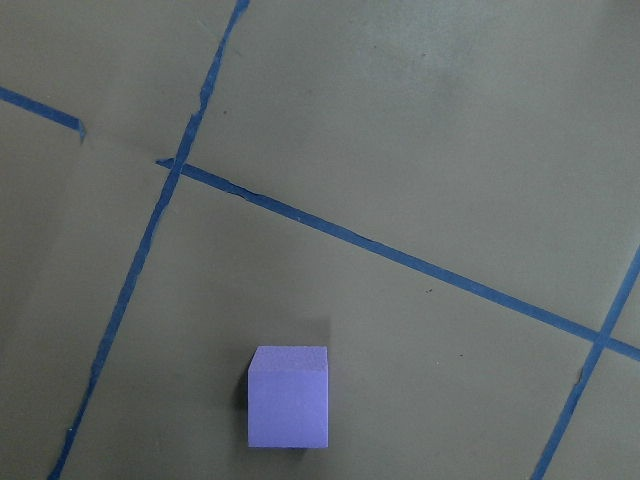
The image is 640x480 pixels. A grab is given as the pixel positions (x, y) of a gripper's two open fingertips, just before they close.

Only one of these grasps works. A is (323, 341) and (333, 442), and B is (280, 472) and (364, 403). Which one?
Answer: A

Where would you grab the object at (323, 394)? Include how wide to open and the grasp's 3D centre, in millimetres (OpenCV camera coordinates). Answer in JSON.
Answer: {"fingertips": [[240, 392], [340, 393]], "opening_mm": 82, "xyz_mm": [-25, 125, 375]}

